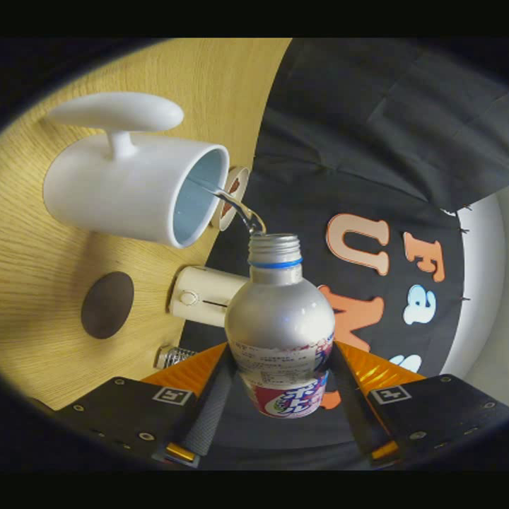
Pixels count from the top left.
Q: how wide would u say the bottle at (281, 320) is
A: ~2.3 inches
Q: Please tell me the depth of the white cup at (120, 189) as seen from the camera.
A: ~3.1 inches
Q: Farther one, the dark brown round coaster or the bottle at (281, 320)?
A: the dark brown round coaster
